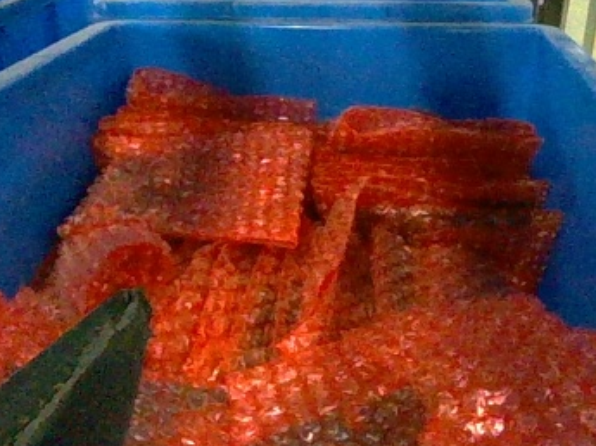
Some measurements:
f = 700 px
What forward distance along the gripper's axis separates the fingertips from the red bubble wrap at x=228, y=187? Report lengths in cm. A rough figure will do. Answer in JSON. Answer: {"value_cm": 27}
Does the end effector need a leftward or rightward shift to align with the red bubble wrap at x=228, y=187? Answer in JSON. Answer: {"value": "left"}
